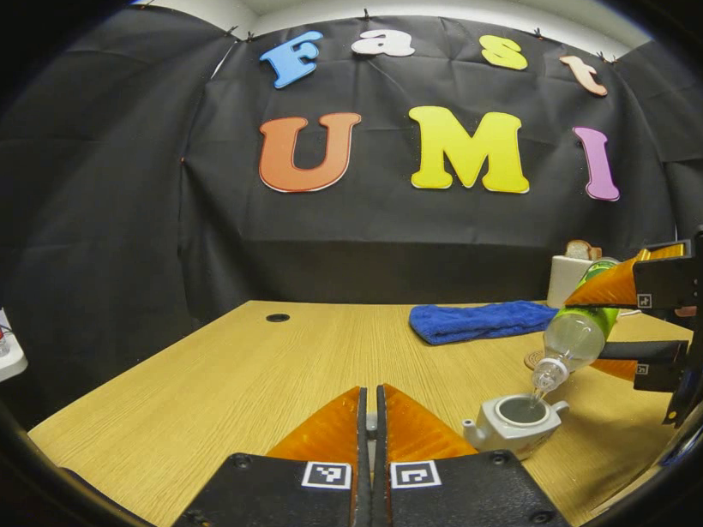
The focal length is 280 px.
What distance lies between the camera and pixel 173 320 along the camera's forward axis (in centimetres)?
69.2

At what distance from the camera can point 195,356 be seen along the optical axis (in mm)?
356

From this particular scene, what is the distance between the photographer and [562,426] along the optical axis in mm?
164

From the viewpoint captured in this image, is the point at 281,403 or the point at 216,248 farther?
the point at 216,248

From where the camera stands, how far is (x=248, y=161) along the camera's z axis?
0.732 m

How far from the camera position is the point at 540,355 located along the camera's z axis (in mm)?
334

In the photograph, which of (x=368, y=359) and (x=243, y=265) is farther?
(x=243, y=265)

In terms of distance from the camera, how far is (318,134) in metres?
0.715

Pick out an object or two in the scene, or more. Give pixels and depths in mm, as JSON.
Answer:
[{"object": "table", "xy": [232, 373], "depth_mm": 320}]

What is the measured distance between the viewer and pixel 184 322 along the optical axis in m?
0.729

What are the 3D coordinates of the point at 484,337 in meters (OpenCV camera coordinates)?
(0.240, 0.150, 0.436)

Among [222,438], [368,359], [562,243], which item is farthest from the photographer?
[562,243]

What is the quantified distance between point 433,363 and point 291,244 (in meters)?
0.503

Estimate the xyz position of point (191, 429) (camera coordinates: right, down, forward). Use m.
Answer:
(-0.161, 0.179, 0.185)

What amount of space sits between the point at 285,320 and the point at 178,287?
1.381 ft

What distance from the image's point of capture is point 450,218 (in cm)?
66.7

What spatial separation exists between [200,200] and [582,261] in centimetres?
104.9

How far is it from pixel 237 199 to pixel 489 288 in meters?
0.762
